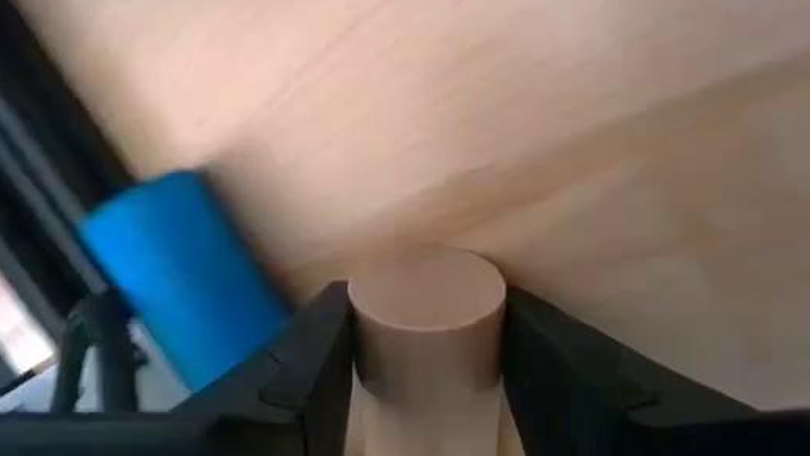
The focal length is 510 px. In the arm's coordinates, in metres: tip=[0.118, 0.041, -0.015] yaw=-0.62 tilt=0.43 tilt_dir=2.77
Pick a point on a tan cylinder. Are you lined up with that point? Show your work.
Tan cylinder: pixel (425, 319)
Where the gripper would land: (421, 311)
Error right in the image ≈ 0.007 m
Error up in the image ≈ 0.012 m
Image right, in the arm's axes = (cos(yaw), sin(yaw)) = (cos(-0.62), sin(-0.62)) = (0.814, -0.581)
Image up, in the arm's axes = (-sin(yaw), cos(yaw)) = (0.581, 0.814)
Move = error right × image right + error up × image up = 0.007 × (0.814, -0.581) + 0.012 × (0.581, 0.814) = (0.013, 0.006) m
New position = tip + move = (0.118, 0.041) + (0.013, 0.006) = (0.131, 0.047) m
Length of the move = √(0.013² + 0.006²) = 0.014 m
Lined up (within 0.02 m)? 0.014 < 0.02, so yes
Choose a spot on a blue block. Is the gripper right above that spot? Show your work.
Blue block: pixel (181, 280)
Where the gripper would land: (421, 311)
Error right in the image ≈ -0.051 m
Error up in the image ≈ 0.004 m
Image right, in the arm's axes = (cos(yaw), sin(yaw)) = (cos(-0.62), sin(-0.62)) = (0.814, -0.581)
Image up, in the arm's axes = (-sin(yaw), cos(yaw)) = (0.581, 0.814)
Move = error right × image right + error up × image up = -0.051 × (0.814, -0.581) + 0.004 × (0.581, 0.814) = (-0.039, 0.033) m
New position = tip + move = (0.118, 0.041) + (-0.039, 0.033) = (0.079, 0.074) m
Length of the move = √((-0.039)² + 0.033²) = 0.051 m
Lined up (within 0.02 m)? 0.051 ≥ 0.02, so no
